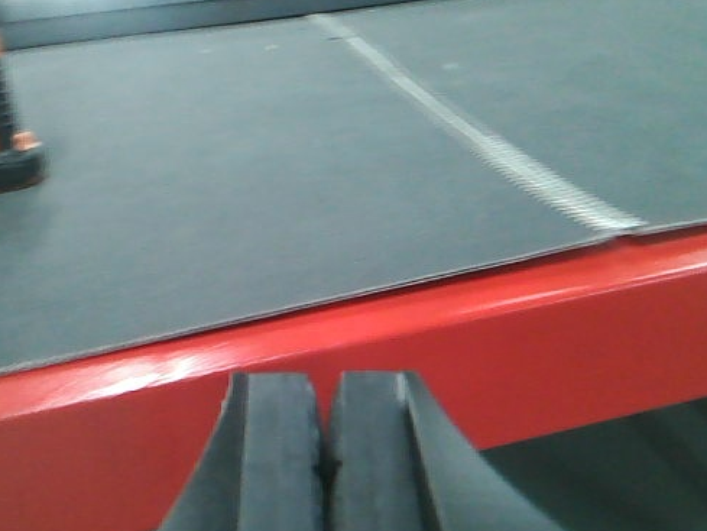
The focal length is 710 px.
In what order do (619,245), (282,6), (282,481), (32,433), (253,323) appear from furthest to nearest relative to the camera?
(282,6), (619,245), (253,323), (32,433), (282,481)

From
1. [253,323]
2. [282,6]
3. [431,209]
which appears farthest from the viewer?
[282,6]

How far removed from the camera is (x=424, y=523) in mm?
81

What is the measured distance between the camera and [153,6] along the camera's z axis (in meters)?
1.105

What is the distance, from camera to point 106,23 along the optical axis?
1.099 meters

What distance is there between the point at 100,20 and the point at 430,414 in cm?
115.2

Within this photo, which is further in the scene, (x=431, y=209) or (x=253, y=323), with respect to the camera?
(x=431, y=209)

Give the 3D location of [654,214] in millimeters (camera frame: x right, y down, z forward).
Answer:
(190, -33, 466)

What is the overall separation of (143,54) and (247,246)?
2.157ft

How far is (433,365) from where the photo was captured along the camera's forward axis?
1.182ft

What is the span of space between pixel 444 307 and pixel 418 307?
0.051 feet

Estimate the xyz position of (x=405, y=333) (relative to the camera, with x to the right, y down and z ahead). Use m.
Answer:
(0.025, 0.033, 0.351)

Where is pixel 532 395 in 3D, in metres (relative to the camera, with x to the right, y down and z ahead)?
(0.094, 0.068, 0.387)

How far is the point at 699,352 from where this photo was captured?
1.263 feet

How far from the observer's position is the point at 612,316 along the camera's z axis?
0.370 meters

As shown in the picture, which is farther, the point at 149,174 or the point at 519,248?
the point at 149,174

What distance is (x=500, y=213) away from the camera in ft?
1.593

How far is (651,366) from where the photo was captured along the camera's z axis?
388mm

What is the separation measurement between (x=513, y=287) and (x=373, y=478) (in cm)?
29.9

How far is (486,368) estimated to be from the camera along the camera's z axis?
364mm

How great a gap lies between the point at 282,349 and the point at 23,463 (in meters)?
0.131

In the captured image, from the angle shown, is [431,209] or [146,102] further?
[146,102]

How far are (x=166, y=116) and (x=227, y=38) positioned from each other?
360 millimetres
